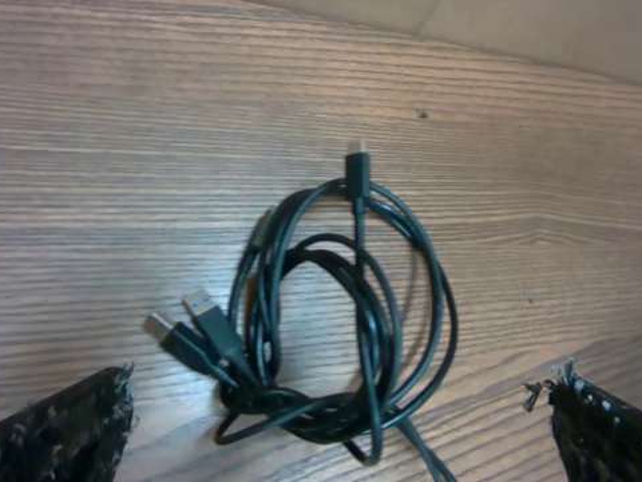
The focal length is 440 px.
> Estimate the distance that separates pixel 111,317 and pixel 268,348.
(A) 80 mm (B) 52 mm
(A)
> How far into the scene is pixel 111,317, counting from the camera?
(A) 363 mm (B) 225 mm
(B)
> What's the camera's distance to pixel 86,355?
(A) 428 mm (B) 110 mm (C) 217 mm (D) 844 mm
(C)
> Estimate the camera's range to pixel 545,269.
(A) 74 mm (B) 327 mm (C) 156 mm (D) 36 mm
(B)
> Distance of pixel 507,185 from the lens?
(A) 165 mm (B) 1400 mm (C) 337 mm (D) 687 mm
(C)
> If I'm looking through this camera, how far away is pixel 28,257?
(A) 220 mm (B) 119 mm
(A)
> Camera distance of pixel 309,255?
(A) 232 mm (B) 468 mm
(A)
> Estimate the true distance between pixel 507,185 and pixel 309,255.
(A) 194 mm (B) 394 mm
(A)
